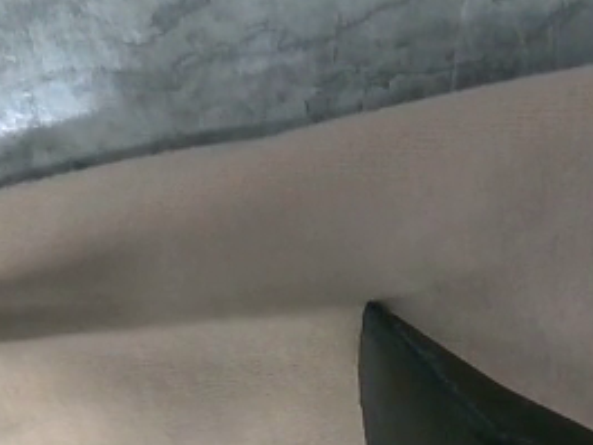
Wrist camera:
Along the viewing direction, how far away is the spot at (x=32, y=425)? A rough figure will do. around 18 cm
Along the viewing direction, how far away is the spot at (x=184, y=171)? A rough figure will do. around 15 cm
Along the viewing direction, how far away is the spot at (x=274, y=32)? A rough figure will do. around 13 cm
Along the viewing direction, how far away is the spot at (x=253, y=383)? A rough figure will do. around 16 cm
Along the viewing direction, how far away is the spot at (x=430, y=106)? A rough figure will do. around 13 cm
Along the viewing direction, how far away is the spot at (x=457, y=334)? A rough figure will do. around 15 cm
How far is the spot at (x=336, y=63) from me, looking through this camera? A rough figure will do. around 13 cm
